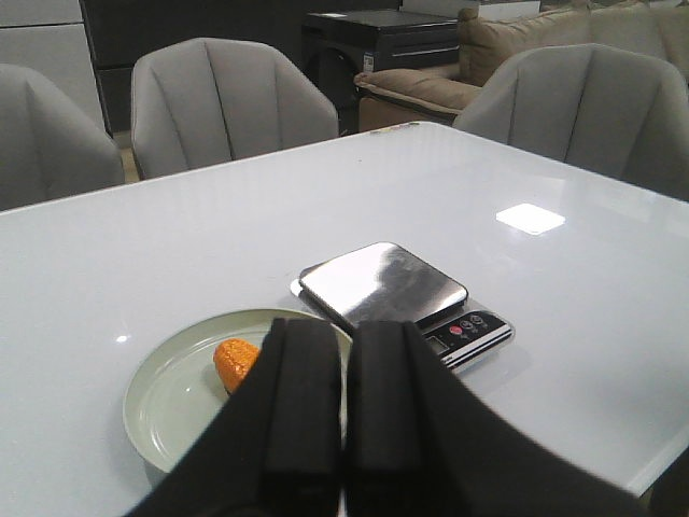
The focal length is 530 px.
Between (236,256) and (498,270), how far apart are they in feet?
1.073

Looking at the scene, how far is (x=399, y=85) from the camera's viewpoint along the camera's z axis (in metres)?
1.904

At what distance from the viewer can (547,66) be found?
117.3 cm

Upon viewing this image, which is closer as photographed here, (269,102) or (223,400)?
(223,400)

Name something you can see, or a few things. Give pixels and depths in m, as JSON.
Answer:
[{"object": "plate", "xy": [177, 392], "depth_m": 0.448}]

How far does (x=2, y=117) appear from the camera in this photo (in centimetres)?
98.0

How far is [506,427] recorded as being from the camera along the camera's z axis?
0.076m

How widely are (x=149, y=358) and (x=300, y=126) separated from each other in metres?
0.890

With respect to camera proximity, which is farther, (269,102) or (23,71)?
(269,102)

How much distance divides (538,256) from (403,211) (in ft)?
0.676

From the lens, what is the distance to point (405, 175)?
3.004ft

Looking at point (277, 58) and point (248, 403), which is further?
point (277, 58)

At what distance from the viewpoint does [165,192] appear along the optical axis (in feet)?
2.780

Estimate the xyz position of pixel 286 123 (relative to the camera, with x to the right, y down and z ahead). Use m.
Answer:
(-0.141, -0.269, 1.275)

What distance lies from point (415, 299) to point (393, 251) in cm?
9.6

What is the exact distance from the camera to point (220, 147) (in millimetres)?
1251

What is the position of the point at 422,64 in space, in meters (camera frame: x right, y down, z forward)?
(0.318, -0.704, 2.189)

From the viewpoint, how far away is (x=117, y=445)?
413mm
